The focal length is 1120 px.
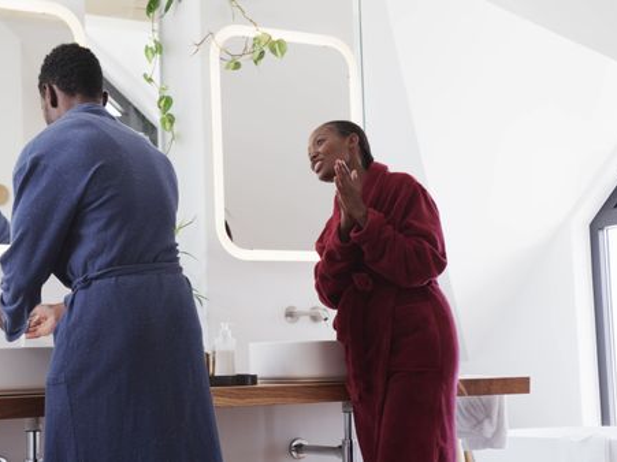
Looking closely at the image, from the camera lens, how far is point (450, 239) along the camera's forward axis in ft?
15.9

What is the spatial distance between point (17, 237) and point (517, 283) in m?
3.56

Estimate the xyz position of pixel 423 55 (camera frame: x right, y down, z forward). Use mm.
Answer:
(438, -670, 4263)

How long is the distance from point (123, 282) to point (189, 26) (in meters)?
1.28

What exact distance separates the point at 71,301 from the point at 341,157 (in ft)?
3.00

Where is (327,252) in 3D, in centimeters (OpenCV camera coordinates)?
(4, 5, 261)

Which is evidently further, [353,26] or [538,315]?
[538,315]

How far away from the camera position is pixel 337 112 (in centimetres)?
328

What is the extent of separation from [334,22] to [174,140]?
24.8 inches

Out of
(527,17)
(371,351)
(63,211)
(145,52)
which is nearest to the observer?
(63,211)

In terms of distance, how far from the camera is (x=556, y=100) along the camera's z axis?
4.71 meters

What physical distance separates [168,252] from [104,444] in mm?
368

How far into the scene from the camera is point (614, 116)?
496 centimetres

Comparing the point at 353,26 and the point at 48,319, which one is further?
the point at 353,26

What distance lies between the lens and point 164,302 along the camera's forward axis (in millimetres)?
2007

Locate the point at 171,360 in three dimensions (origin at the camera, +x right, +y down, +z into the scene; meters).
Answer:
(-0.25, 0.23, 2.01)

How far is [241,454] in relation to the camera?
2789 mm

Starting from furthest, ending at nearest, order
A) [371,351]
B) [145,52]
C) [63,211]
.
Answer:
[145,52] → [371,351] → [63,211]

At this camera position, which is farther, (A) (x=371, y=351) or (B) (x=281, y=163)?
(B) (x=281, y=163)

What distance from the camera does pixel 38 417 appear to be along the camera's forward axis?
7.18 feet

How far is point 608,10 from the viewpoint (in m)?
3.39

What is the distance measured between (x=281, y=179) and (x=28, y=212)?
1.23 metres

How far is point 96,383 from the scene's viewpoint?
1937mm
